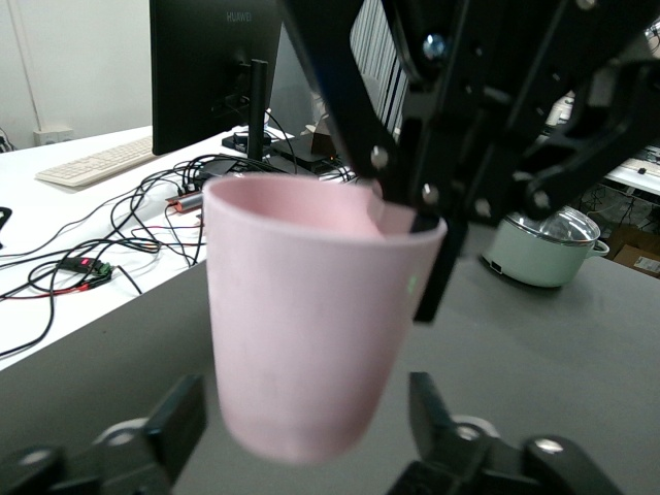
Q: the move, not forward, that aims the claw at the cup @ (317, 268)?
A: right 0.6cm, up 6.3cm
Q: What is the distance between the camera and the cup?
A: approximately 10.4cm
